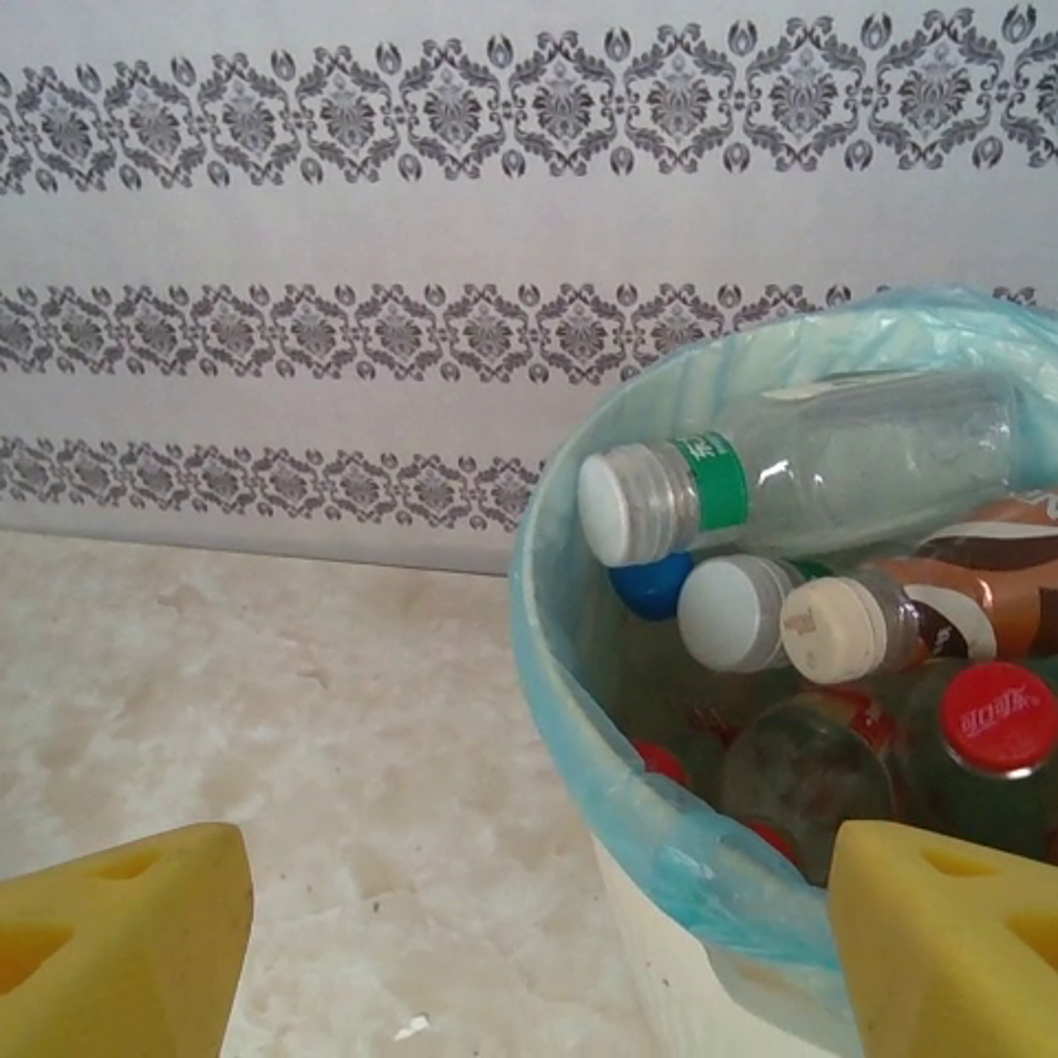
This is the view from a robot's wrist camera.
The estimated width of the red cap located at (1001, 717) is 0.032 m.
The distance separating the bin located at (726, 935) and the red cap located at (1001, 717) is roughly 0.119 m.
